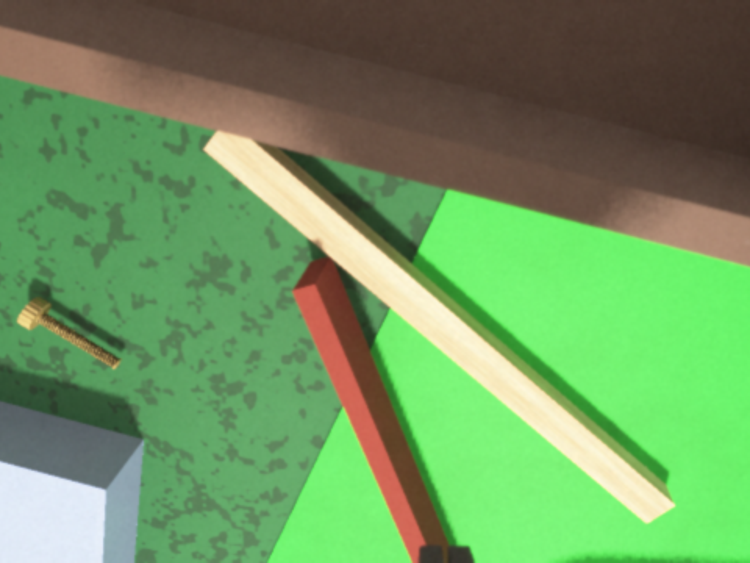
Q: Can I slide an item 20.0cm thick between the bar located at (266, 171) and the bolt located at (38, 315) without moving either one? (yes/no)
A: no
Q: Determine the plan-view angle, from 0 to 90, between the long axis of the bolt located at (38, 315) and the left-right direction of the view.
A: 34 deg
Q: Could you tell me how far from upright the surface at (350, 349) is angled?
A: 2 deg
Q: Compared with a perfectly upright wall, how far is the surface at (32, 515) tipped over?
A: 90 deg
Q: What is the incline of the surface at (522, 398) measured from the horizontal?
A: 0 deg
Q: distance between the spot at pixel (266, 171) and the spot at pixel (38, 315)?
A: 11.1cm
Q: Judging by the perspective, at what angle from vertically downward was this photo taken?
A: 25 deg
